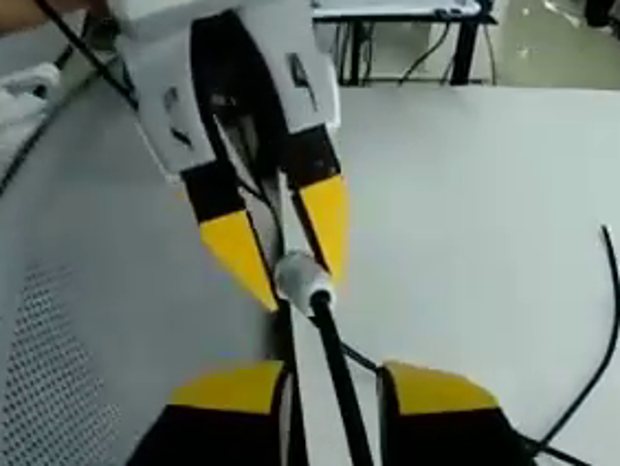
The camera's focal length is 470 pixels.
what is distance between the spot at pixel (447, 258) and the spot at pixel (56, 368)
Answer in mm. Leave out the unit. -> 374
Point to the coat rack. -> Not in this picture.
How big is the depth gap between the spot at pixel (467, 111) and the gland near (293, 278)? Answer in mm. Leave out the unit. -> 458
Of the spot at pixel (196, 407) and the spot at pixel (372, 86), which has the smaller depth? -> spot at pixel (196, 407)
